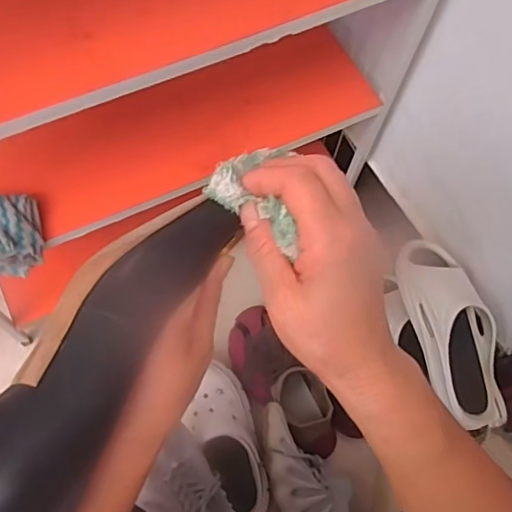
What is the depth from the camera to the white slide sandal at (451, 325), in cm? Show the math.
Edges: (398, 252), (504, 425)
Physical span parallel to the image plane ≈ 28.3 cm
Span in the image = sqrt((504 - 398)^2 + (425 - 252)^2) = 203 px
Focal length ≈ 500 px
Distance from the camera = focal length * physical span / span in the image = 500 * 28.3 / 203 = 69.7 cm
